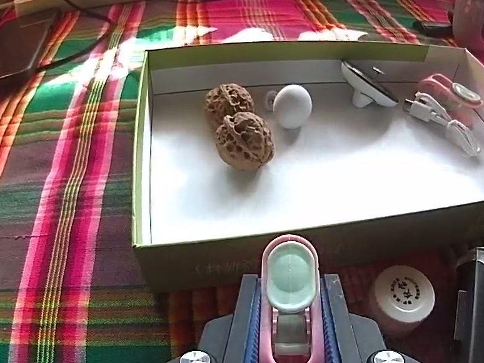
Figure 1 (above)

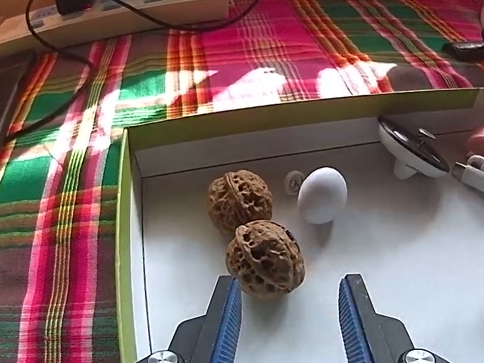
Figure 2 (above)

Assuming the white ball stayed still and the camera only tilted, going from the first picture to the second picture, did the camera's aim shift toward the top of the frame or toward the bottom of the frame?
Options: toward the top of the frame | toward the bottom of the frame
toward the top of the frame

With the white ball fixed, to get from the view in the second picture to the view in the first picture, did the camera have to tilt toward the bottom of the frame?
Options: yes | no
yes

